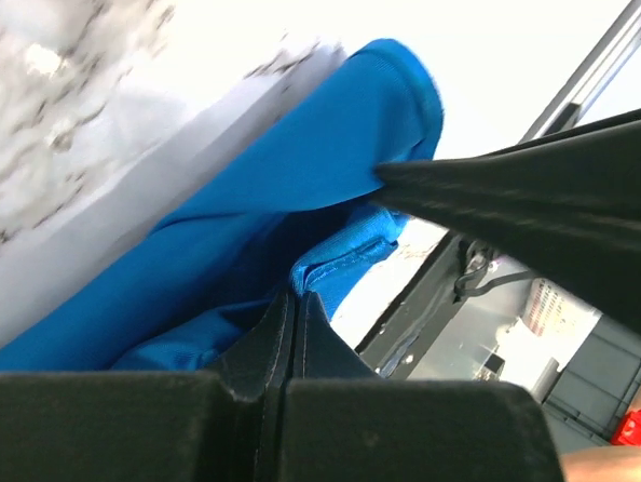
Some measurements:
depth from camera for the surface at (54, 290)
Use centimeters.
10.4 centimeters
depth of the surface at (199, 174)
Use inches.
4.8 inches
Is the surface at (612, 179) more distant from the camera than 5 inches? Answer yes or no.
no
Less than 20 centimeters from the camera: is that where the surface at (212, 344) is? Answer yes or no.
yes
